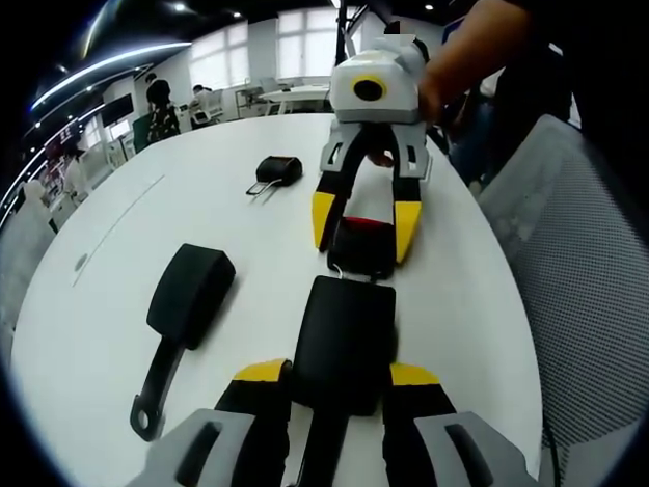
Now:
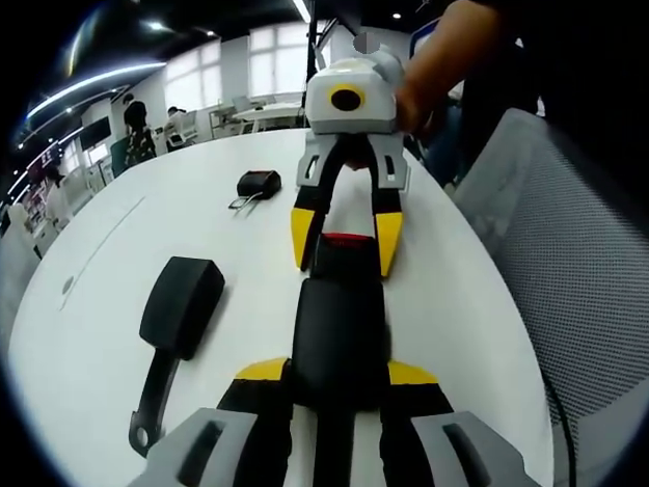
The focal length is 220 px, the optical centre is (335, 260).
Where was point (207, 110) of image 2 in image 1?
[233, 89]
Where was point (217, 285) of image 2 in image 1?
[227, 275]
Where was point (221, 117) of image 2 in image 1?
[248, 97]
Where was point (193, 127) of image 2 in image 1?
[219, 105]
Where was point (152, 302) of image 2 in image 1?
[161, 289]
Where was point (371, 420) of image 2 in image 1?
[363, 424]
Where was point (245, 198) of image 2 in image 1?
[264, 184]
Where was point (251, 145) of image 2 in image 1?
[275, 128]
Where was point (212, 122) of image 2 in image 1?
[238, 101]
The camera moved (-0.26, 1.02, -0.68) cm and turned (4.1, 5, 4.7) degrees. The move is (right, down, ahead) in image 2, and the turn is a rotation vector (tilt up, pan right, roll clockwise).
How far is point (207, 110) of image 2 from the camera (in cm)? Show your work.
In image 1: (233, 89)
Lens distortion: too large to triangulate
Depth by eye ≈ 284.6 cm
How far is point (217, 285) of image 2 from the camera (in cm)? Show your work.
In image 1: (227, 275)
Lens distortion: too large to triangulate
Depth by eye ≈ 15.0 cm
